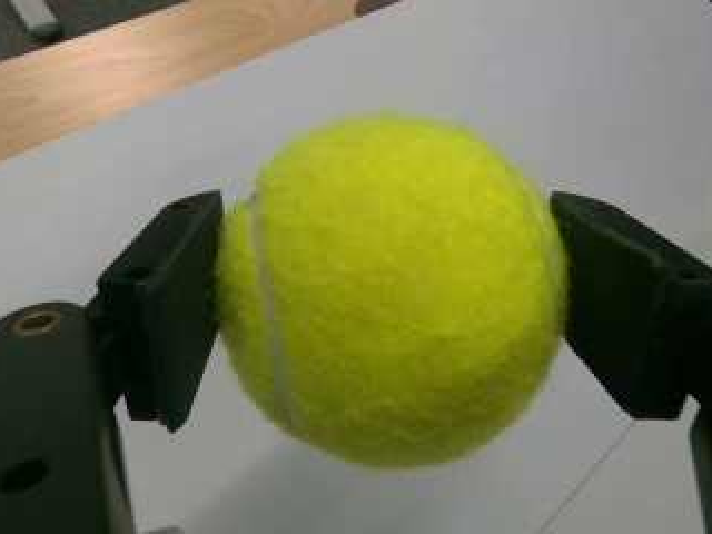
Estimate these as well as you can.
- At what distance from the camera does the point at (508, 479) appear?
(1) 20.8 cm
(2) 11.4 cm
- 1
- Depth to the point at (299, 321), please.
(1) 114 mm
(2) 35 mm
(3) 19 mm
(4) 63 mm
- 4
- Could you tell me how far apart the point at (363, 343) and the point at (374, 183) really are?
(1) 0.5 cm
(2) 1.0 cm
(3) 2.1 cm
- 3
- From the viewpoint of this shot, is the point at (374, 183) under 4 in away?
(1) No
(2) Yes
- 2
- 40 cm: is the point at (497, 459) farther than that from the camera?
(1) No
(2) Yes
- 1
